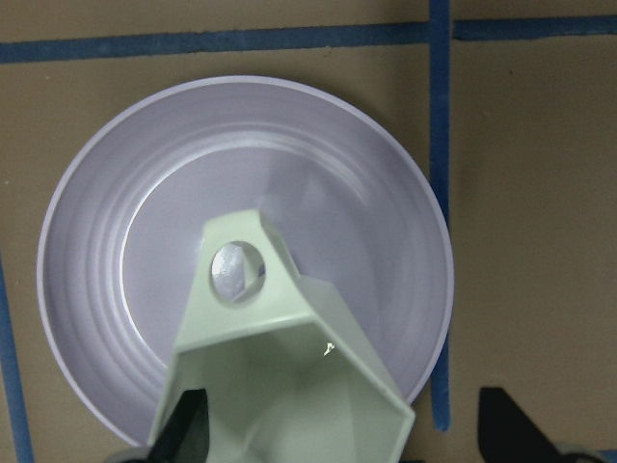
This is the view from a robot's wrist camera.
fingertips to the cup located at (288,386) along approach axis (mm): 60
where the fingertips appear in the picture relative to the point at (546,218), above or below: below
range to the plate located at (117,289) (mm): 231
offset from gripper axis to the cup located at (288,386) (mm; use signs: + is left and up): [24, -25]
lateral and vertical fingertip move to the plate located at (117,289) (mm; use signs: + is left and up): [113, 21]
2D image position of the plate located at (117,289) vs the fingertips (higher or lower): higher
